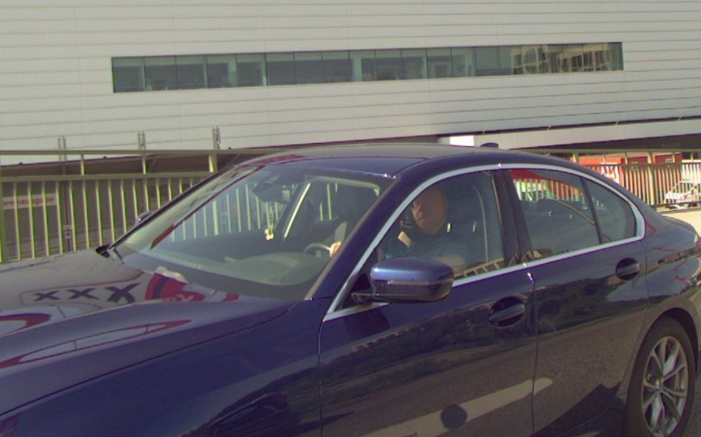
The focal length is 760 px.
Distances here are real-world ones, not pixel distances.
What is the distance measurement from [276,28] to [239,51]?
11.0ft

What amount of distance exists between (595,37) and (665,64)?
301 inches

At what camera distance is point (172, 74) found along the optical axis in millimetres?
53214

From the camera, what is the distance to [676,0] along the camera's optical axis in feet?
225

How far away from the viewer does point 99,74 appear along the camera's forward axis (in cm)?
5139

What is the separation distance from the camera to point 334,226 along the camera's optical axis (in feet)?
14.3

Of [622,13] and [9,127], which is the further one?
[622,13]

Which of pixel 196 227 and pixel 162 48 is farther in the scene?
pixel 162 48

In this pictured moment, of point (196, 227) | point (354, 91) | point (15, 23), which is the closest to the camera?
point (196, 227)

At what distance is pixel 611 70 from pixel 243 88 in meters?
32.7

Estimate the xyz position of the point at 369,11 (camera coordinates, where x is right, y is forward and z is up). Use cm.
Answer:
(142, 5822, 1547)

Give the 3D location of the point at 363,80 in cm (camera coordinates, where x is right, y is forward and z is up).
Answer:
(100, 5838, 1022)

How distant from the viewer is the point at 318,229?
4.36 m

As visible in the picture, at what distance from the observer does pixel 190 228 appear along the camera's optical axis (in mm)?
3734

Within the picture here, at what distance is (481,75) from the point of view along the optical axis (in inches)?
2441

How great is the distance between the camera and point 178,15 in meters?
53.0

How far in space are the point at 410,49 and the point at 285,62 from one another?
420 inches

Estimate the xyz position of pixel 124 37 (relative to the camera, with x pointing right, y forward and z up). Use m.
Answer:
(-15.82, 51.81, 12.10)

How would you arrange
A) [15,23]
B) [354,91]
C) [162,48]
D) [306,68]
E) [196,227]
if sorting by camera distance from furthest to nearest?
[306,68]
[354,91]
[162,48]
[15,23]
[196,227]

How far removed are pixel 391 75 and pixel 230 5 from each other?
535 inches

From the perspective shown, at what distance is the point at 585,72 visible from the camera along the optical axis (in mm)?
65621

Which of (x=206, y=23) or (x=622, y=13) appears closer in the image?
(x=206, y=23)

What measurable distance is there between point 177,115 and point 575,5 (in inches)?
1386
